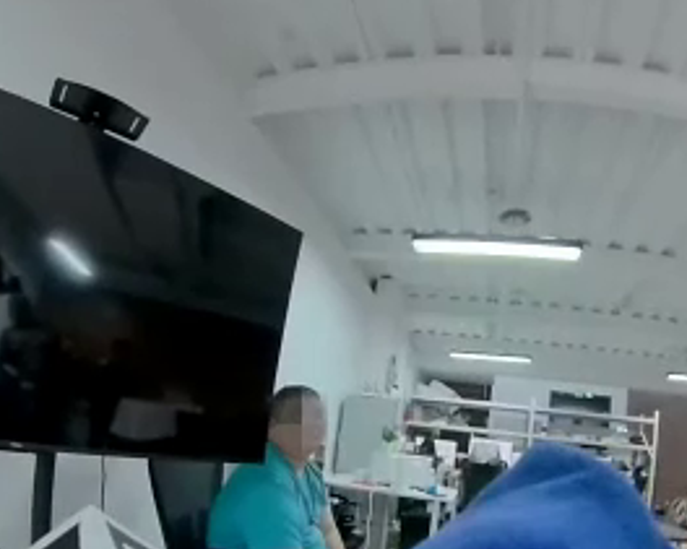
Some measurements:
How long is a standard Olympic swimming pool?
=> An Olympic swimming pool is 50 metres long.
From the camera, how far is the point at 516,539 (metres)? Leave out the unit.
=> 0.07
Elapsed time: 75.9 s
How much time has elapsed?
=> 75.9 seconds
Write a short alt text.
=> A tilted view of a white-ceilinged workspace with a large dark screen and a person in a teal shirt.
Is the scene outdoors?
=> No, it's indoors.
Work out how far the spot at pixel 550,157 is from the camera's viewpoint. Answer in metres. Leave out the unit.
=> 2.35
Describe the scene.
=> A large dark screen with a black device on top fills the left side, and a person in a teal shirt sits beside it. Something blue rises at the bottom right, in front of desks and white shelving. Long lights hang from a white ribbed ceiling.
